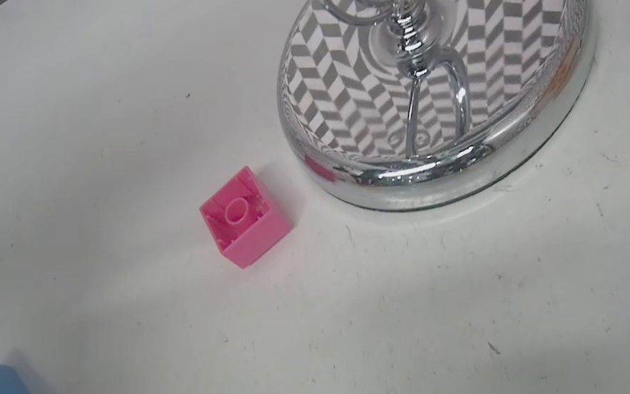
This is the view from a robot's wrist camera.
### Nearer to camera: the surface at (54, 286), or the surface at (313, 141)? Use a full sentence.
Weighing the surface at (54, 286) against the surface at (313, 141) for camera distance, the nearer is the surface at (313, 141).

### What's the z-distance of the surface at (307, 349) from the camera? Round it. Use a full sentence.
From the look of it, the surface at (307, 349) is 20 cm from the camera.

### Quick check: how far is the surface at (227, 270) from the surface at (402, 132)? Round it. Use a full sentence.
The distance separating the surface at (227, 270) and the surface at (402, 132) is roughly 10 cm.

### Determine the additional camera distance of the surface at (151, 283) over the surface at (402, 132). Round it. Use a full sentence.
The depth offset of the surface at (151, 283) relative to the surface at (402, 132) is 4 cm.

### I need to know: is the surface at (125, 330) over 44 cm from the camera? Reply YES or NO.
NO.

